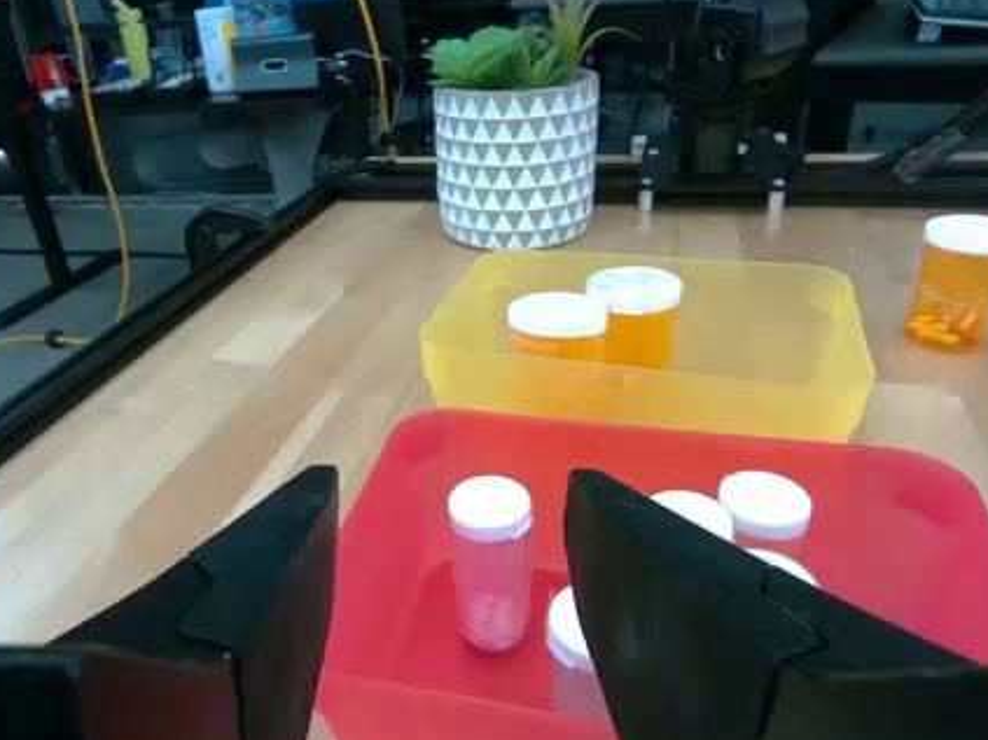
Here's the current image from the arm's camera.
### Is the white cap at (486, 498) broader than 49 millimetres?
No

### Using the wrist camera's axes, express the position of the white cap at (486, 498) relative to the yellow bin at (788, 341) as left/right, up/down and forward/back distances. (in millimetres)
Left by 175 millimetres, down by 58 millimetres and back by 143 millimetres

